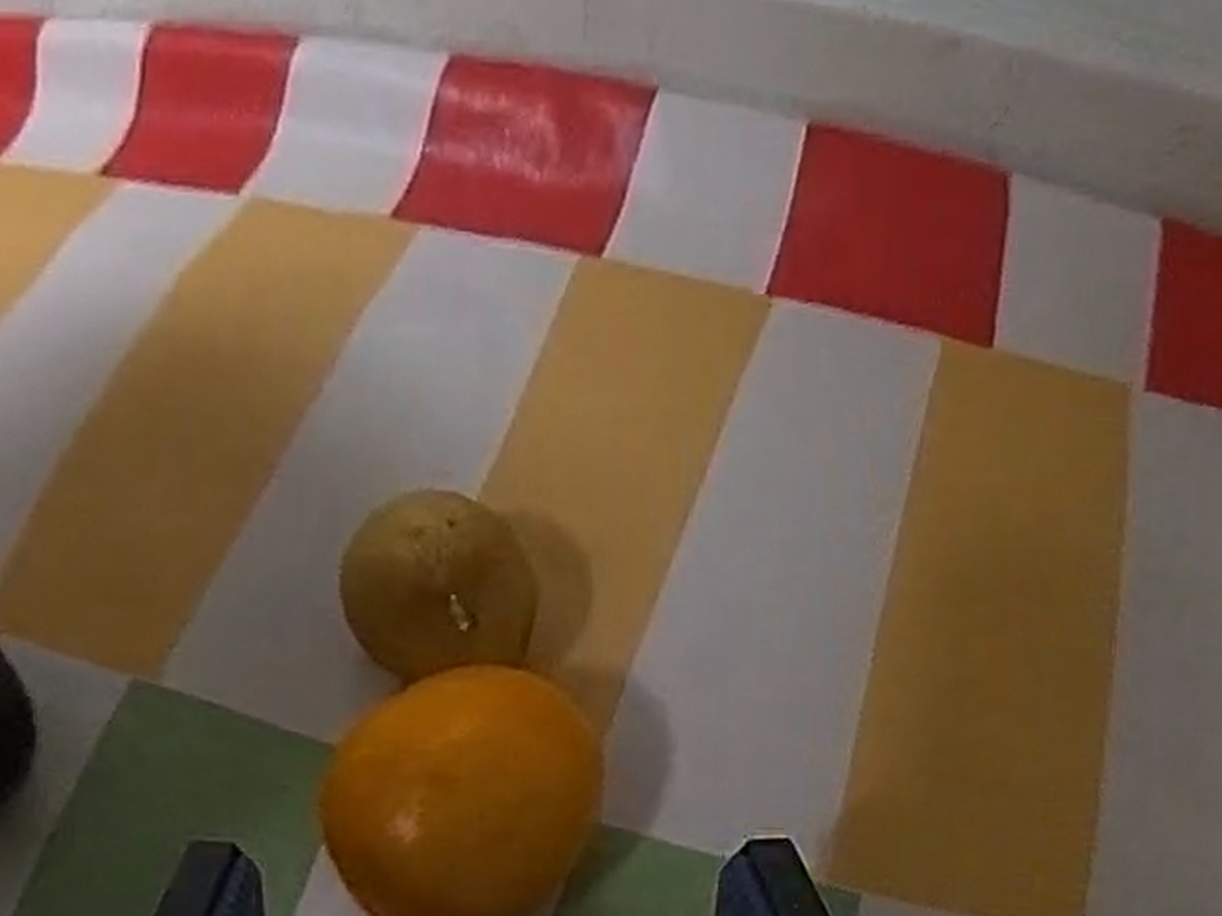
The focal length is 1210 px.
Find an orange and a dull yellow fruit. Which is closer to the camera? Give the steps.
Orange: pixel (463, 797), depth ≈ 13.3 cm
Dull yellow fruit: pixel (438, 581), depth ≈ 15.3 cm
Compare the depths: 13.3 < 15.3
Closer: orange
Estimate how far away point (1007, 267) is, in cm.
20.9
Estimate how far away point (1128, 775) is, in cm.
15.5
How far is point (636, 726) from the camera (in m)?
0.164
